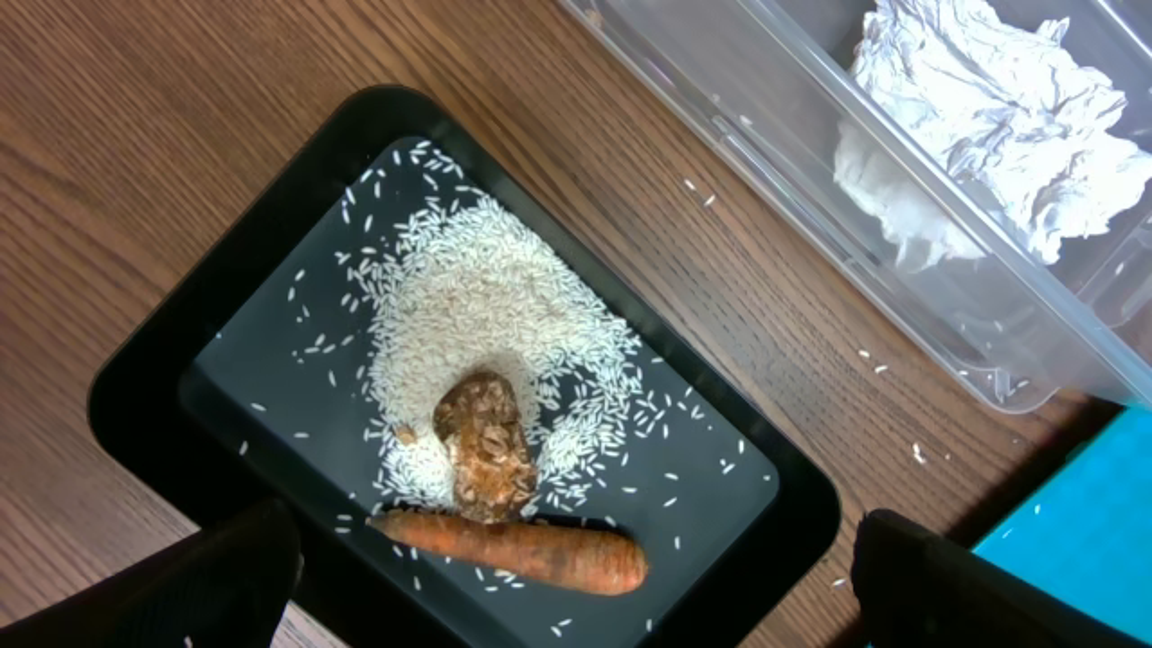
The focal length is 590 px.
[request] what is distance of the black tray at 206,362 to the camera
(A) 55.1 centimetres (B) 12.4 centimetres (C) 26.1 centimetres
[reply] C
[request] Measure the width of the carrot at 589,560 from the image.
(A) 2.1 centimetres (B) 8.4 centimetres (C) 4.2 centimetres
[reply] A
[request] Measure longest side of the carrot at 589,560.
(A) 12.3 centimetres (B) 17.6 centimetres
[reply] A
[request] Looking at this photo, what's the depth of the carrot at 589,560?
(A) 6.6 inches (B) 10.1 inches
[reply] B
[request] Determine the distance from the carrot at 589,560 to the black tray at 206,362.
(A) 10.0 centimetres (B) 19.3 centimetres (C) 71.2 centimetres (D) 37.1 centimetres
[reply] B
